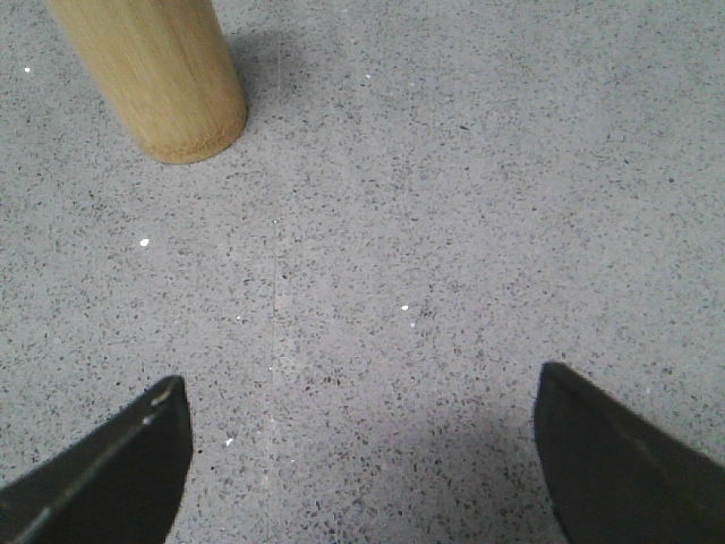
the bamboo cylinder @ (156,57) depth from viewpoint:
288 mm
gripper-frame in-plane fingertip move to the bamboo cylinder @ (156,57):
left by 108 mm / up by 66 mm
